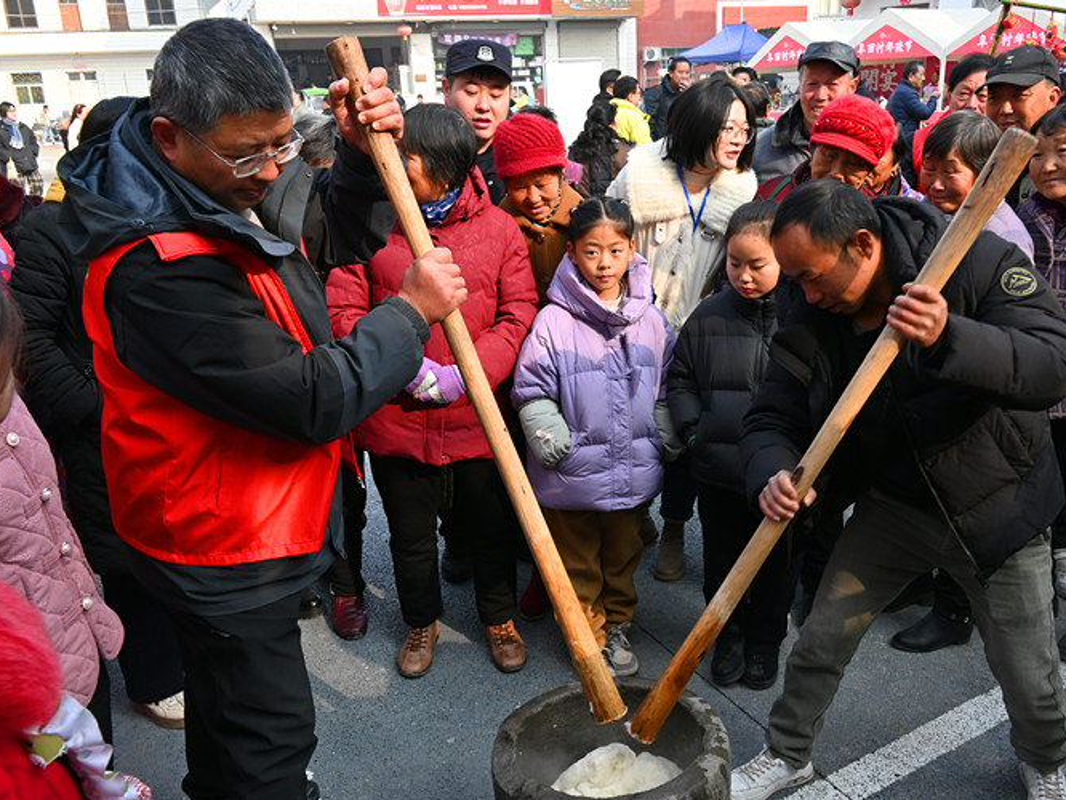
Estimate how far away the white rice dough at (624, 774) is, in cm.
230.3
